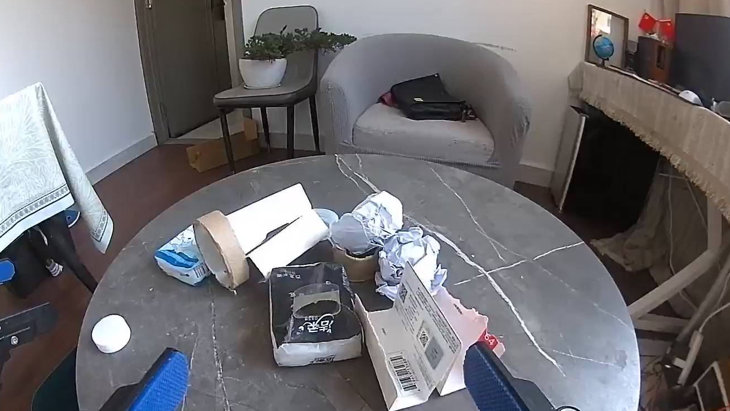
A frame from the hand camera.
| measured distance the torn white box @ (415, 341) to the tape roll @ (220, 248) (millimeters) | 144 |
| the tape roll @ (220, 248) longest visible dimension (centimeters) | 6 |
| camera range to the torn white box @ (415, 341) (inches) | 8 |
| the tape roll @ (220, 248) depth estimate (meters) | 0.23 |
